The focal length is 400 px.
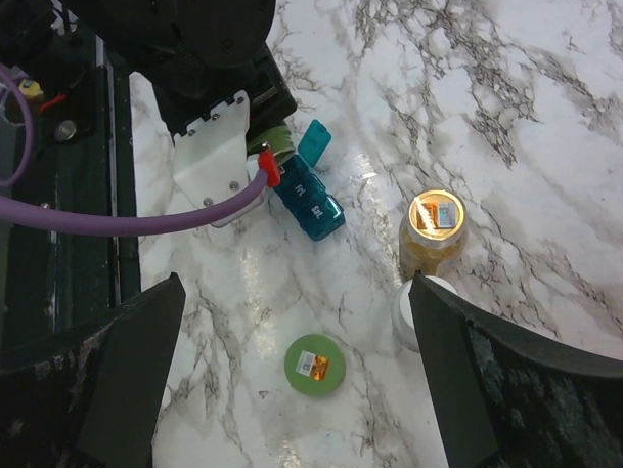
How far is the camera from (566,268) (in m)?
0.33

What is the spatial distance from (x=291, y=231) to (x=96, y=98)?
1.066ft

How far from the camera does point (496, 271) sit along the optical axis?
1.118ft

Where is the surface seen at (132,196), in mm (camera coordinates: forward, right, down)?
(451, -202, -43)

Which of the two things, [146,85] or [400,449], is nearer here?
[400,449]

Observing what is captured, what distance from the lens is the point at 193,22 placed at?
0.16 meters

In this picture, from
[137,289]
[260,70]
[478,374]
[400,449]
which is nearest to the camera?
[478,374]

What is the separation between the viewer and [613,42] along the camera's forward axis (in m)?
0.39

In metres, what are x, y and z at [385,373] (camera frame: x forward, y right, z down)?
(0.331, 0.061, 0.115)

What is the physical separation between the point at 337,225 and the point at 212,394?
0.19 m

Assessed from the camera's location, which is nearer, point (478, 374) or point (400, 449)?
point (478, 374)

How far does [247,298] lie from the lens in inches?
14.89

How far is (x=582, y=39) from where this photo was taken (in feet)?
1.31

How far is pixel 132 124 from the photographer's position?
0.48 m

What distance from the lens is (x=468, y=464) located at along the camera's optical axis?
98 mm

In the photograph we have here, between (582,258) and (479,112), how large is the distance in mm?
166

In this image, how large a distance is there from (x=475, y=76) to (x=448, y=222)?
0.738ft
